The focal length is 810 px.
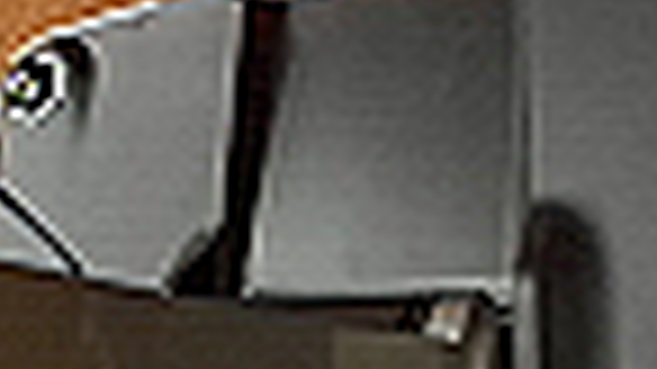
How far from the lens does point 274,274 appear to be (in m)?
0.513

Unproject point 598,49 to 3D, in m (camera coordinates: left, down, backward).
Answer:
(-0.143, -0.071, -0.446)

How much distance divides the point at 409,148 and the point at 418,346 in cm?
22.8

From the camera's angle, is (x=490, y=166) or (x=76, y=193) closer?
(x=490, y=166)

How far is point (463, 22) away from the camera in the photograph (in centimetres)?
53.5

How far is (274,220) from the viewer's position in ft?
1.741

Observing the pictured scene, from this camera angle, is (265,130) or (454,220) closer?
(454,220)

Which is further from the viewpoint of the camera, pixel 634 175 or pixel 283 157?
pixel 283 157

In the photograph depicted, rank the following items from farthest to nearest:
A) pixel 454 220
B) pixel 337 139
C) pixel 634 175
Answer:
1. pixel 337 139
2. pixel 454 220
3. pixel 634 175

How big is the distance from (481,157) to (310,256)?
4.75 inches

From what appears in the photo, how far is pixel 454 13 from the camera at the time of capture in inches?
21.31

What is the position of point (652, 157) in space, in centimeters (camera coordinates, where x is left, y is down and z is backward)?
(-16.2, -1.3, -41.6)

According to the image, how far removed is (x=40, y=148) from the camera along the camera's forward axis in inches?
23.80

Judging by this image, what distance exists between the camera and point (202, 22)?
1.900ft

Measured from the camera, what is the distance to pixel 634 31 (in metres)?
0.442

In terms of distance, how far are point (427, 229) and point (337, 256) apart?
59 millimetres

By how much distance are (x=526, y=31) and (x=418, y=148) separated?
0.307 ft

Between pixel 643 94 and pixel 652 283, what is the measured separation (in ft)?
0.328

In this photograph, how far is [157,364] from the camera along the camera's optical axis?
0.593 feet

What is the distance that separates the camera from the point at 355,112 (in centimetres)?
54.3

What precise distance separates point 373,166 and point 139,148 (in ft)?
0.545

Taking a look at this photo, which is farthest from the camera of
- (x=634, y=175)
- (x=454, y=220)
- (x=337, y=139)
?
(x=337, y=139)

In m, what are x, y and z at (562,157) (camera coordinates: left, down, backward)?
(-0.122, -0.013, -0.432)
